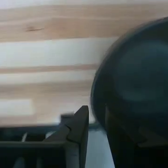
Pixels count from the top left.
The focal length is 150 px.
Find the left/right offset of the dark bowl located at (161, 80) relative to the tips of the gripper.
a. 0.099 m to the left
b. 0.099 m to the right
b
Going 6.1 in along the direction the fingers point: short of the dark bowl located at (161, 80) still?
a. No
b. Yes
a
